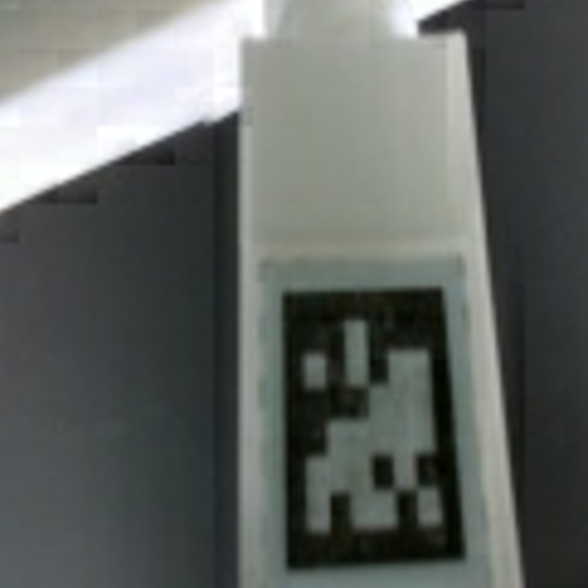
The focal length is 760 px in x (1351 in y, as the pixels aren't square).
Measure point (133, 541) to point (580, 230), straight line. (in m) 0.221
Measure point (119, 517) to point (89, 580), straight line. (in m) 0.039
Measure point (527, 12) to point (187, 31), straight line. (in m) 0.109
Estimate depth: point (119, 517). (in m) 0.363
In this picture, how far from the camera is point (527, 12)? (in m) 0.241
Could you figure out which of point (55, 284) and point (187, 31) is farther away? point (55, 284)
